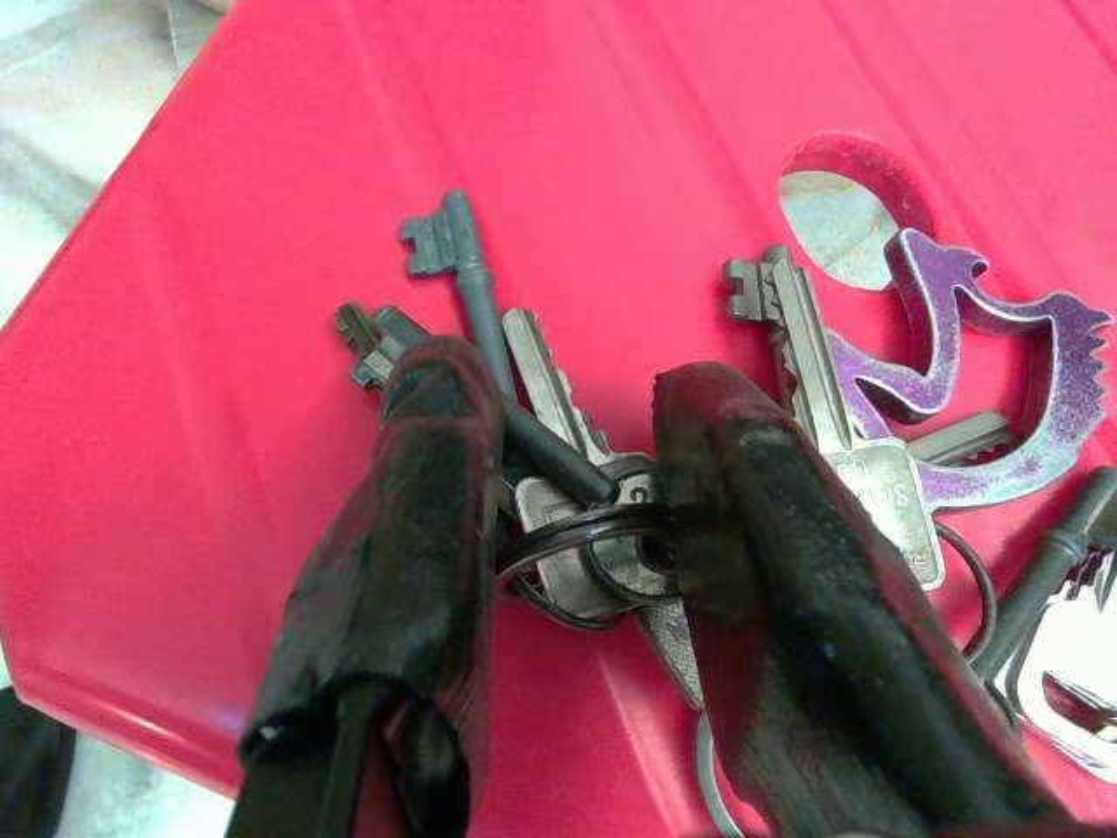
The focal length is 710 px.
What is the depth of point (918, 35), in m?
0.157
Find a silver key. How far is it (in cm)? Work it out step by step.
Pixel: (774, 295)
Edge pixels: (751, 264), (942, 577)
Size in the image = √((942 − 751)² + (577 − 264)²) = 367 px
True size ≈ 5.9 cm
Depth = focal length × true size ÷ size in the image = 710 × 5.9 ÷ 367 = 11.4 cm
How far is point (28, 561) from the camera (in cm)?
9.8
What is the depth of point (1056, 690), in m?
0.106
